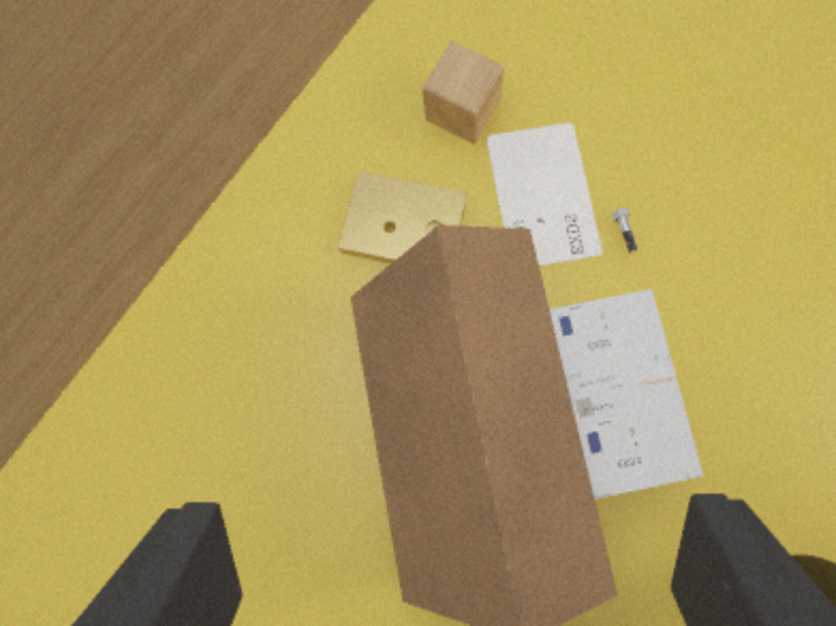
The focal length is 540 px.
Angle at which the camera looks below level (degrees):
77
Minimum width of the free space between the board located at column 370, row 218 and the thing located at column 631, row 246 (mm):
85
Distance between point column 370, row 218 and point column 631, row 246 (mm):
151
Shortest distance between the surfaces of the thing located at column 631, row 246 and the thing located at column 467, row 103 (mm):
92
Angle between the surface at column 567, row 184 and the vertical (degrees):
90
